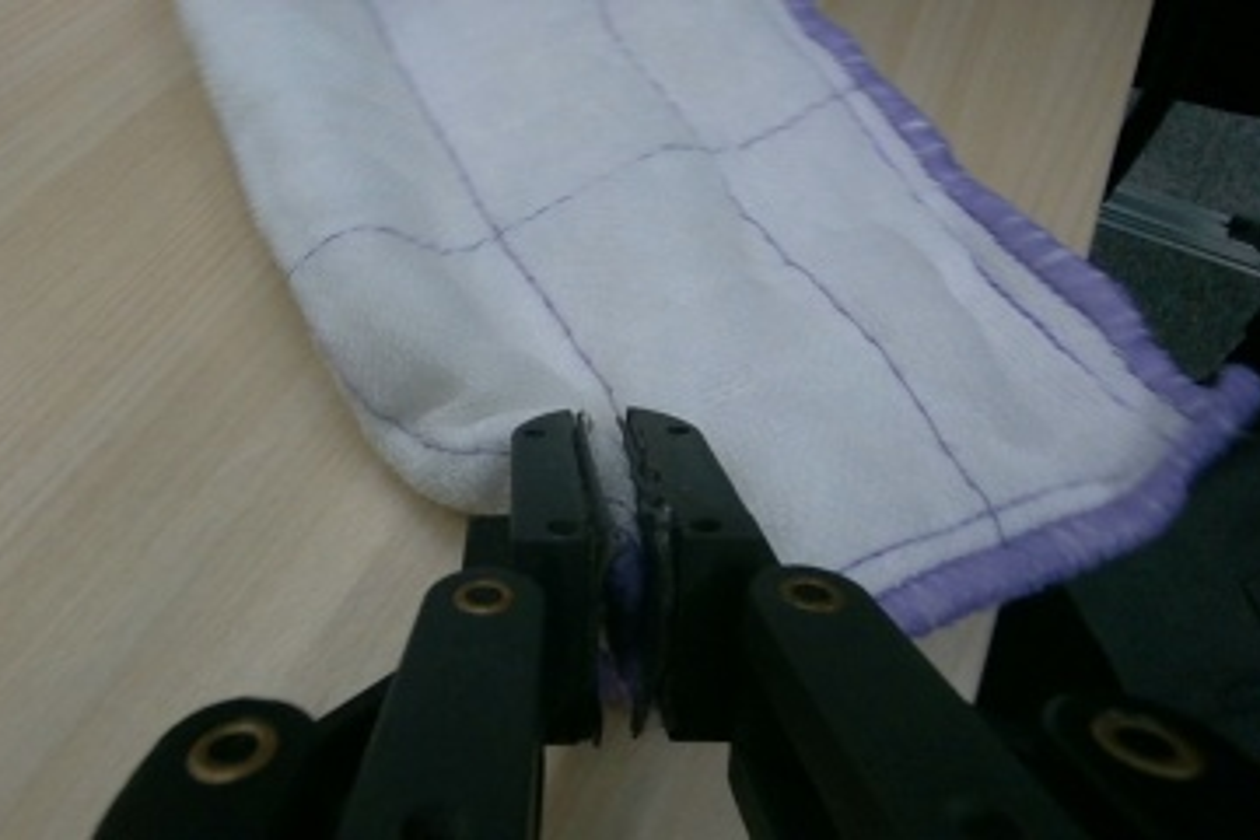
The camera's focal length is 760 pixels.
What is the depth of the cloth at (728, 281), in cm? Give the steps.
Physical span: about 18.6 cm
Opposite edges: (231, 146), (1244, 423)
Apparent span = sqrt((1244 - 231)^2 + (423 - 146)^2) = 1050 px
Depth = focal length * physical span / apparent span = 760 * 18.6 / 1050 = 13.5 cm
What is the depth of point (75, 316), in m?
0.14
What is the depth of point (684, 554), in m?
0.07
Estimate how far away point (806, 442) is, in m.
0.11
